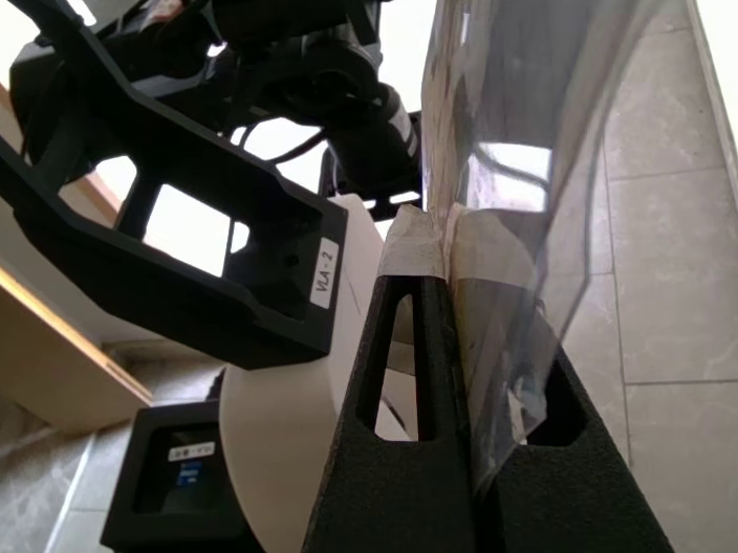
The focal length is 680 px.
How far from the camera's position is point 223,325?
29.8 centimetres

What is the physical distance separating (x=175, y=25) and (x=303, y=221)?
308 mm

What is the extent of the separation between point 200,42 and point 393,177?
21.6 centimetres

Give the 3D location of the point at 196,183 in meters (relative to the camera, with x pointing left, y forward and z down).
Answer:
(0.085, 0.339, -0.046)

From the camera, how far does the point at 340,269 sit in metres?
0.34

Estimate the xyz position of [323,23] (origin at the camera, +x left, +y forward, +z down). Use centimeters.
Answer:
(3.6, 54.7, -20.5)

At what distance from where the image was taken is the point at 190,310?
0.29 metres

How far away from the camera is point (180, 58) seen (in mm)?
586

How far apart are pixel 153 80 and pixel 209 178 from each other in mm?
322

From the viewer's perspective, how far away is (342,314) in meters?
0.33

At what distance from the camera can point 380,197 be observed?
688 mm

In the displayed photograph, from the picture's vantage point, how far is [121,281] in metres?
0.28

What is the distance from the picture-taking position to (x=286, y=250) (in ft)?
1.11

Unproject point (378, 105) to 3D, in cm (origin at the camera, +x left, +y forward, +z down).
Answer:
(-1.0, 61.6, -15.6)

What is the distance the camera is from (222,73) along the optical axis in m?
0.59
